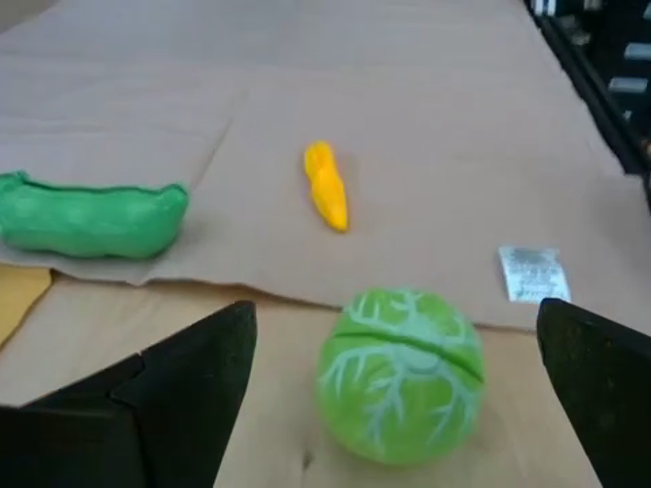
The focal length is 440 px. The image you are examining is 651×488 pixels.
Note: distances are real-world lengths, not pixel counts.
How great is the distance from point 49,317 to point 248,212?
9.2cm

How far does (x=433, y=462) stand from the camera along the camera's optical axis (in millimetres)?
132

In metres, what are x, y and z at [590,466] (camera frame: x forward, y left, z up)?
(0.074, -0.047, -0.039)

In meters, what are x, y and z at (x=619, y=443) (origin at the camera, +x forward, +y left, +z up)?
(0.067, -0.047, -0.032)

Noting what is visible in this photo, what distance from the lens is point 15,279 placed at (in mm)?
186

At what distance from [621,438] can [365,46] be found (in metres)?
0.352

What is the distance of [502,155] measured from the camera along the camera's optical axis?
248mm

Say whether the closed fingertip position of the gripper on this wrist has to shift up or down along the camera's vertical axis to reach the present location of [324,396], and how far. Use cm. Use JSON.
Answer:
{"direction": "down", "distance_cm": 2.0}

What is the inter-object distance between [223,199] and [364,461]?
0.457 ft

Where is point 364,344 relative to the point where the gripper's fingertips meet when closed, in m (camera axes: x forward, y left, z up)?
(0.009, 0.005, -0.007)

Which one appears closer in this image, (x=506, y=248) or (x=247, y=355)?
(x=247, y=355)

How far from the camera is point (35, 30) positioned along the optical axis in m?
0.385

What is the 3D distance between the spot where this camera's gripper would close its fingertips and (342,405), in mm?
24

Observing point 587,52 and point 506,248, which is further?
point 587,52

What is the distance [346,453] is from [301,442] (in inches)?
0.57

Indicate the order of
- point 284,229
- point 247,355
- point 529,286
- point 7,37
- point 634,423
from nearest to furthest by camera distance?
point 634,423, point 247,355, point 529,286, point 284,229, point 7,37

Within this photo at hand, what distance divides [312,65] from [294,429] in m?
0.274

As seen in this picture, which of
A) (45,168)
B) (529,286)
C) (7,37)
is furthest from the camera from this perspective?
(7,37)

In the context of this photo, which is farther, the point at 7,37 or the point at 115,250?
the point at 7,37

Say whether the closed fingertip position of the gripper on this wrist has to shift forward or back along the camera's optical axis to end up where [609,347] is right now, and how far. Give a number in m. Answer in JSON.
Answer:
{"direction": "back", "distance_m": 0.035}

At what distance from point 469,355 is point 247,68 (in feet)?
0.929

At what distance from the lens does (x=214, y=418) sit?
0.083 meters

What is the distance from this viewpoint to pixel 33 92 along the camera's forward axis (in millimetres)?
304

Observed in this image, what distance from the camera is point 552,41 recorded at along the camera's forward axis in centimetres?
37.4

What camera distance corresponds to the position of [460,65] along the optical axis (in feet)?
1.102

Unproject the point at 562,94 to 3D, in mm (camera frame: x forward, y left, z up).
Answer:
(303, -168, 106)

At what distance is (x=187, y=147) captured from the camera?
0.255 meters
